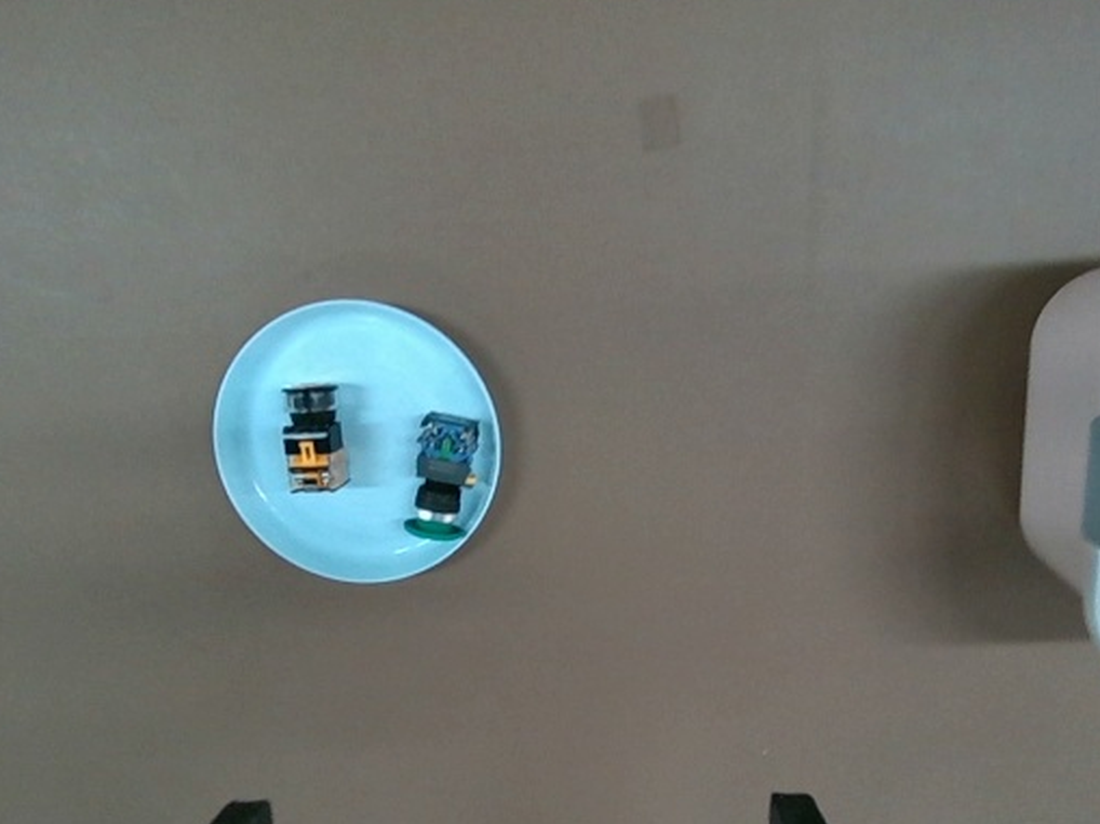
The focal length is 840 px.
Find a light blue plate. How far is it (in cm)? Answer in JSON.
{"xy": [396, 368], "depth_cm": 53.9}
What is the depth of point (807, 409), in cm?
54.3
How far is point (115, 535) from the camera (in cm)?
57.4
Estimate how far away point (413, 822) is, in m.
0.630
